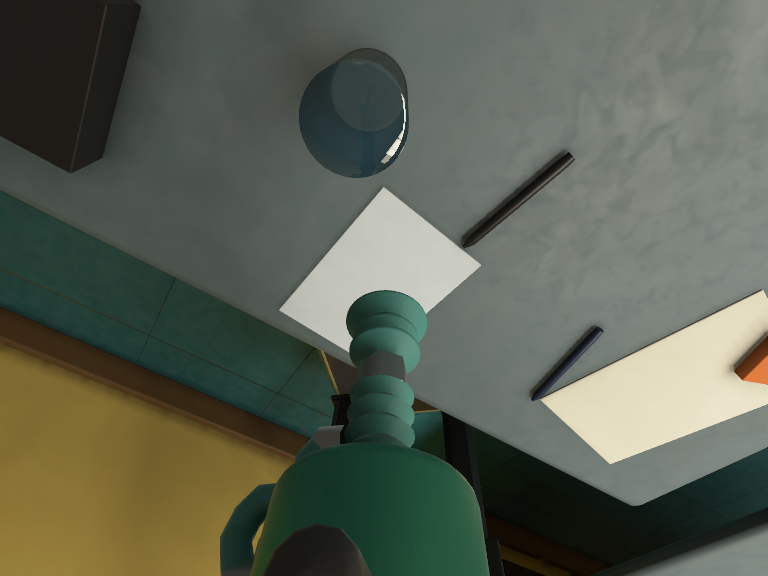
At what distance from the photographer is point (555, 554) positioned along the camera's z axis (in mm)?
2289

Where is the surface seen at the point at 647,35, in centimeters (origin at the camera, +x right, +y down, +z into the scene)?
(22.4, -21.5, 34.3)

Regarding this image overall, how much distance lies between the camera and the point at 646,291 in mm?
490

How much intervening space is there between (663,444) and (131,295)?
5.244 ft

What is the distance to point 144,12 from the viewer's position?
351mm

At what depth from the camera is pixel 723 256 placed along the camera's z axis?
458 mm

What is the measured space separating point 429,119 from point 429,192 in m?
0.074

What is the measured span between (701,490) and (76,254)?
2.892 metres

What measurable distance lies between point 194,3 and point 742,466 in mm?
2587

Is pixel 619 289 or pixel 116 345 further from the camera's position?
pixel 116 345

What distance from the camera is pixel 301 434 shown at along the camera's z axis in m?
1.882

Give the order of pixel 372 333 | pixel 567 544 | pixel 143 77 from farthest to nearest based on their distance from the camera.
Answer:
pixel 567 544
pixel 143 77
pixel 372 333

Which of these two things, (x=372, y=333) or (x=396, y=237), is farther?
(x=396, y=237)

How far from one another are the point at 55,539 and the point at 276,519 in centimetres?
166.9

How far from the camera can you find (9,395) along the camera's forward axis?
1.392 metres

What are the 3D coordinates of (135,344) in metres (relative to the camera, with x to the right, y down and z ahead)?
(-0.983, 0.223, 1.598)

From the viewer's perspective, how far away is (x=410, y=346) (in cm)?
11.0

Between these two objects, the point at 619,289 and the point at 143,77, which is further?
the point at 619,289

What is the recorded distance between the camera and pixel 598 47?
1.148ft

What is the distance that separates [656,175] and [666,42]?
0.121 metres

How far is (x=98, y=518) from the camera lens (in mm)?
1305

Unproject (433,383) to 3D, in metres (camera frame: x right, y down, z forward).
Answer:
(0.074, 0.142, 0.600)

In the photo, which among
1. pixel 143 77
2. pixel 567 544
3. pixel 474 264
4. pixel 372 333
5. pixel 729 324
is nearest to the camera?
pixel 372 333
